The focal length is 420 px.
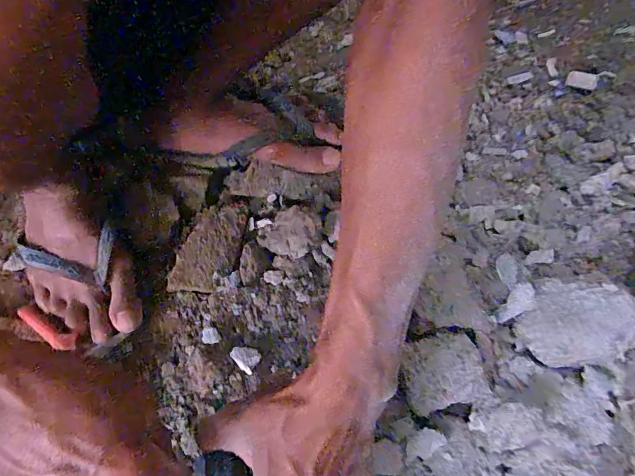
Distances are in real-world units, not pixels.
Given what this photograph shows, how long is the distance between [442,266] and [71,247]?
35.9 centimetres

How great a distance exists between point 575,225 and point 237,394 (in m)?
0.362

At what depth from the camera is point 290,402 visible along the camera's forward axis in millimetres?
240

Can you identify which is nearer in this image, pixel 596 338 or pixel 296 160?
pixel 596 338

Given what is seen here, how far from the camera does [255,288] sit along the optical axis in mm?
420

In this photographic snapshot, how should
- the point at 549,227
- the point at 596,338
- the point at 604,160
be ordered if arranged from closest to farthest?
1. the point at 596,338
2. the point at 549,227
3. the point at 604,160

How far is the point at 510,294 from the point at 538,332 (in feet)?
0.136

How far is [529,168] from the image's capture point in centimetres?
51.6

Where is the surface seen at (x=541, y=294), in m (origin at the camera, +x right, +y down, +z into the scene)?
(0.177, 0.046, 0.371)

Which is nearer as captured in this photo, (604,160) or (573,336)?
(573,336)

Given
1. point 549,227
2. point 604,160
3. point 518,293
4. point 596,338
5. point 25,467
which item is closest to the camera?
point 25,467

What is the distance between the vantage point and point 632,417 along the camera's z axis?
31.3 cm

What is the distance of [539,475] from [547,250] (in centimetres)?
19.5

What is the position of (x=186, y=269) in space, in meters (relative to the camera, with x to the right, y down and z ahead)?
(-0.139, 0.033, 0.420)

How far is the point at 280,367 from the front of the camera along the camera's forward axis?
1.222 ft

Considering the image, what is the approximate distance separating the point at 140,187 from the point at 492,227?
0.381 meters

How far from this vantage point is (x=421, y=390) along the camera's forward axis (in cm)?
33.4

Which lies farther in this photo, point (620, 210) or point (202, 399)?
point (620, 210)

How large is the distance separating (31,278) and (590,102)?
68.1 cm

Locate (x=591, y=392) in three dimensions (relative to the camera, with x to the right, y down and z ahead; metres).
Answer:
(0.197, 0.114, 0.343)

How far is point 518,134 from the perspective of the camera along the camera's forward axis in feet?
1.856

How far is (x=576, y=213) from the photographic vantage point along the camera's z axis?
460 millimetres

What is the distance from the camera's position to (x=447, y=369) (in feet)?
1.102
